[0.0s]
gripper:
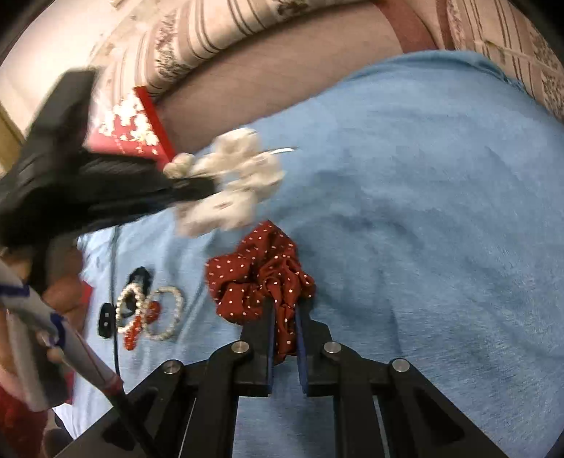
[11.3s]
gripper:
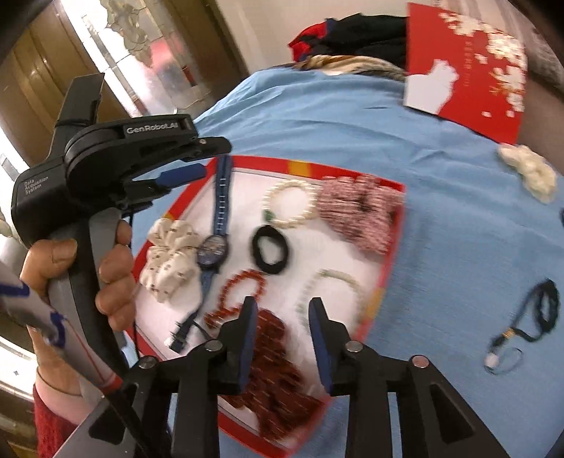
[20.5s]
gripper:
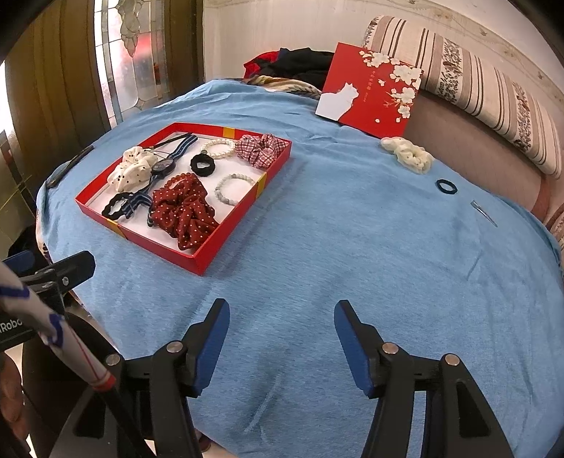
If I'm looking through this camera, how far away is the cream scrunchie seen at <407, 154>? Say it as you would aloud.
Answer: Forty centimetres
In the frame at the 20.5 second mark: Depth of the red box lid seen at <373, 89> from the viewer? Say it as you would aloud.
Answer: Forty-five centimetres
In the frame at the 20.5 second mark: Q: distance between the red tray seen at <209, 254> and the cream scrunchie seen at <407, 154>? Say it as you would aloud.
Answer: Forty-two centimetres
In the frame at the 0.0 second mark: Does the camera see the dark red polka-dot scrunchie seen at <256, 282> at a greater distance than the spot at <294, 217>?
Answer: Nope
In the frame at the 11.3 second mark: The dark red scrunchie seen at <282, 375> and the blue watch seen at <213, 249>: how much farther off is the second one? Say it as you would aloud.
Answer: Ten centimetres
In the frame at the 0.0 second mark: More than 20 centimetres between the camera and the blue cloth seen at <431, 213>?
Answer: Nope
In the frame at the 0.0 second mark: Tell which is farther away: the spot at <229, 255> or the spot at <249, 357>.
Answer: The spot at <229, 255>
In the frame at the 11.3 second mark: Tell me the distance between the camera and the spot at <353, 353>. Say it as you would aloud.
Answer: Seven centimetres
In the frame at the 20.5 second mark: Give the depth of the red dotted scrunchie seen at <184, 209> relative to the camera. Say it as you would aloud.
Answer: Twenty-one centimetres
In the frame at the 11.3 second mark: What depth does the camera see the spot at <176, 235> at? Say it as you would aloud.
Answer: Twenty-three centimetres
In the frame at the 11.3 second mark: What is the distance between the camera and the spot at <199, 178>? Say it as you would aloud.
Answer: Twenty-one centimetres
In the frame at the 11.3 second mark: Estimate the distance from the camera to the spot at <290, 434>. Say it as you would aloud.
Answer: Ten centimetres
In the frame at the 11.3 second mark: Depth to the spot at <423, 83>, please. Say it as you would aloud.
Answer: Twenty-eight centimetres
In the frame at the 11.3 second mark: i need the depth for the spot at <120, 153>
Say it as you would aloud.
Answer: Nine centimetres
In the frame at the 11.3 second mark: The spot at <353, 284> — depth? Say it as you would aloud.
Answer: Eighteen centimetres
